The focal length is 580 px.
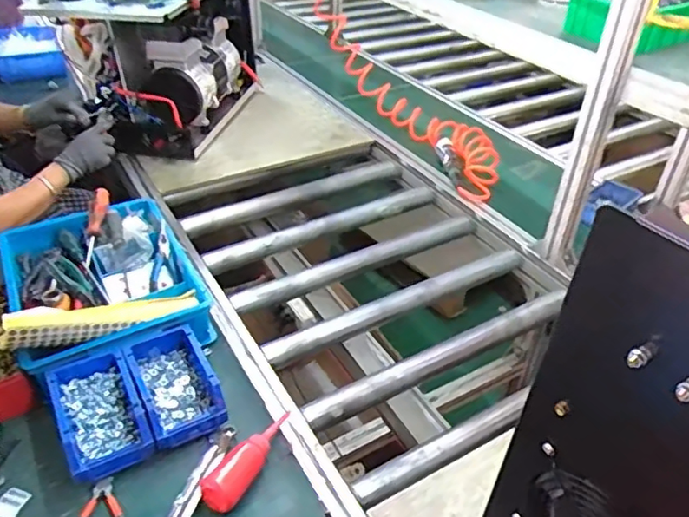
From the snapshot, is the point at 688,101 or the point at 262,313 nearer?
the point at 688,101

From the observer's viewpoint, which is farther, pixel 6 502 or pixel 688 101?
pixel 688 101

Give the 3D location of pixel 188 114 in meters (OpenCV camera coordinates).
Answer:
(-0.398, -0.367, 1.484)

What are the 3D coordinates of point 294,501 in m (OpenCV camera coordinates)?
(-0.062, 0.303, 0.723)

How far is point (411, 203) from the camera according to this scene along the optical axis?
1.42 metres

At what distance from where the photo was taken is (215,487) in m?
0.69

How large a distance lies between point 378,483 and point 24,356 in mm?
519

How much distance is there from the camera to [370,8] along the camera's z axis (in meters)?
2.47

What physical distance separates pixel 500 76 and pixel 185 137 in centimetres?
138.5

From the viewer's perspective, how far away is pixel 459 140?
58.26 inches

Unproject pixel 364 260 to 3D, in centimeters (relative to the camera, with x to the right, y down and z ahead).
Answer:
(4.1, 0.4, 117.7)

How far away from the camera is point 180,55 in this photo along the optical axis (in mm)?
1433

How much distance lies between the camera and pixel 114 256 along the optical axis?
3.379 feet

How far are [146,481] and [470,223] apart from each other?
85.9 centimetres

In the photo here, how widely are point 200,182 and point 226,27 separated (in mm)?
478

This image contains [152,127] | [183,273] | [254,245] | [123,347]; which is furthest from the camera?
[152,127]

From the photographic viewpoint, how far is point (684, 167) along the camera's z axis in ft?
4.08

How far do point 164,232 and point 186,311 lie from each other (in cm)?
20.1

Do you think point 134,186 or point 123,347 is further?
point 134,186

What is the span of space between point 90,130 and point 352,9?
1431 mm

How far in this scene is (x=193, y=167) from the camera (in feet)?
4.64

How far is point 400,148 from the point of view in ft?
5.37

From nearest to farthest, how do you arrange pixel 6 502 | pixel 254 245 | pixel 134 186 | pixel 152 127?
pixel 6 502, pixel 254 245, pixel 134 186, pixel 152 127
